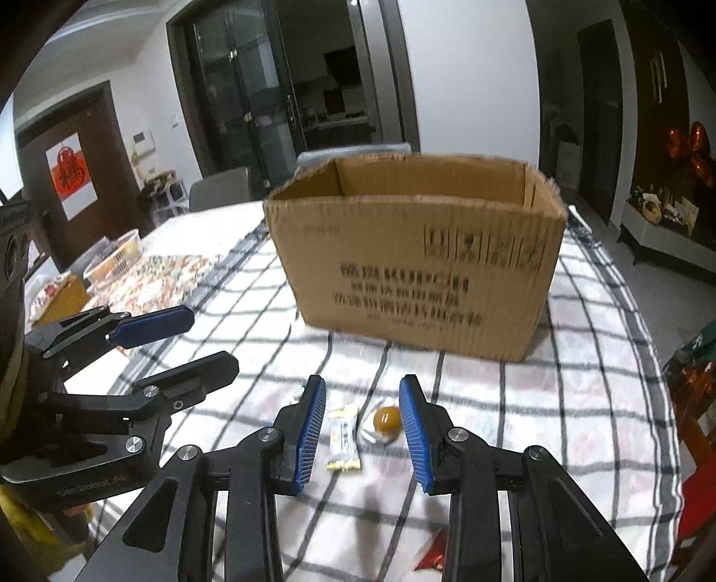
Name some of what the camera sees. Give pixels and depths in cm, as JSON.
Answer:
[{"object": "round amber sweet", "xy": [387, 419], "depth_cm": 20.1}, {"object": "yellow-white sachet", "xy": [343, 437], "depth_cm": 19.7}]

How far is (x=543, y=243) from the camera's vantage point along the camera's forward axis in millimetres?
141

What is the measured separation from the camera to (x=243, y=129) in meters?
1.426

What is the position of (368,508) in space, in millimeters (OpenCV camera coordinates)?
(5, 143, 160)

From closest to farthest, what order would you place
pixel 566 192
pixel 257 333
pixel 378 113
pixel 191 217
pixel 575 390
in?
pixel 575 390
pixel 257 333
pixel 191 217
pixel 378 113
pixel 566 192

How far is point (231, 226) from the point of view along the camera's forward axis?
0.635 m

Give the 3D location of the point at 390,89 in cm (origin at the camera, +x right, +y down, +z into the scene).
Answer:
(14.5, -110.0, 106.3)

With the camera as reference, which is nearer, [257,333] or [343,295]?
[343,295]

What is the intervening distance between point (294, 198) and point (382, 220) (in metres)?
0.115

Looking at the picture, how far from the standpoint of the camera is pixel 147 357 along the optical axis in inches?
12.31

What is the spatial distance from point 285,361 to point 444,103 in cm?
127.9

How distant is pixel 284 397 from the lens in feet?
0.797

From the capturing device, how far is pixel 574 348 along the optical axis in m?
0.221

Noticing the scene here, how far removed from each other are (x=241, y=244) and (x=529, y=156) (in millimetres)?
1271

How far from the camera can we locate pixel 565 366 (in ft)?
0.691

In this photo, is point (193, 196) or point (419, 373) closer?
point (419, 373)

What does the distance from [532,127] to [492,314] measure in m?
1.264

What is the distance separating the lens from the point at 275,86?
3.833ft
